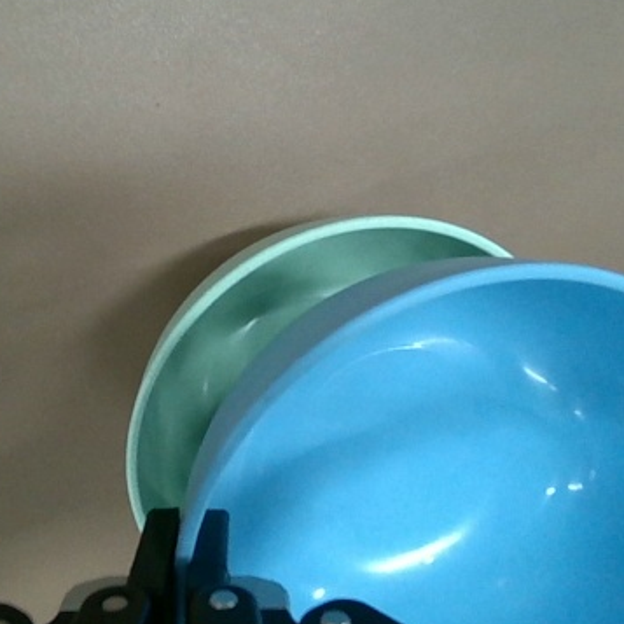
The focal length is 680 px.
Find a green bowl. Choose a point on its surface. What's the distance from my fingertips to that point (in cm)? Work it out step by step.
Where the fingertips would meet: pixel (188, 548), depth ≈ 16.4 cm
Green bowl: pixel (301, 266), depth ≈ 20.2 cm
Ahead = object depth - fingertip depth = 20.2 - 16.4 = 3.8 cm
Right of the fingertips ≈ 3.1 cm
Down from the fingertips ≈ -7.0 cm
Straight-line distance = √(ahead² + right² + down²) = √(3.8² + 3.1² + (-7.0)²) = 8.5 cm
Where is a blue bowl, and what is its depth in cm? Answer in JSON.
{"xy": [495, 451], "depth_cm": 17.0}
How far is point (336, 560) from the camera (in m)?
0.175
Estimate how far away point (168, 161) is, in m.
0.212
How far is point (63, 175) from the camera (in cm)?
20.7
